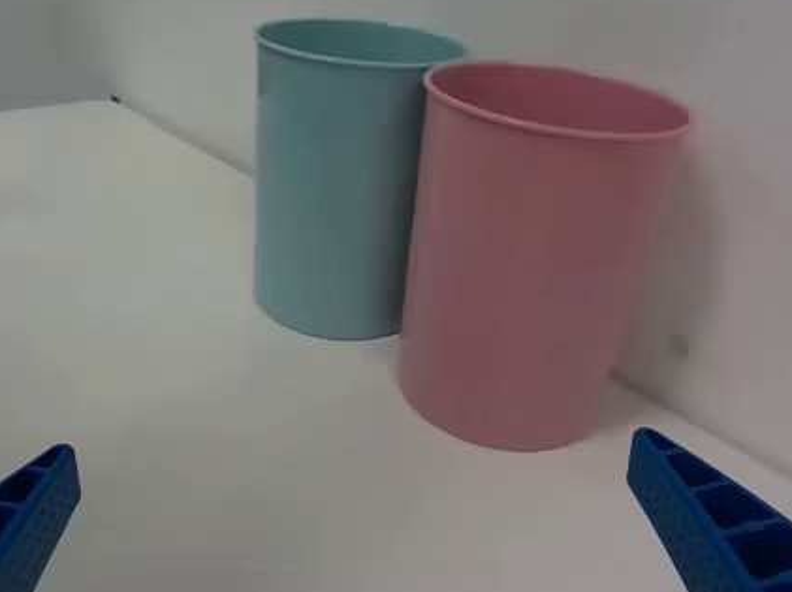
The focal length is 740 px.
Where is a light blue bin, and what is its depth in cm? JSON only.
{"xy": [337, 124], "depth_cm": 50.6}
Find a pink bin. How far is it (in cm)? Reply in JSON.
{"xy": [535, 226], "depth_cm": 41.4}
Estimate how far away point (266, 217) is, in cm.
58.1
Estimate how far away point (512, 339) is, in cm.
45.0
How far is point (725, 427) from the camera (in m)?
0.52
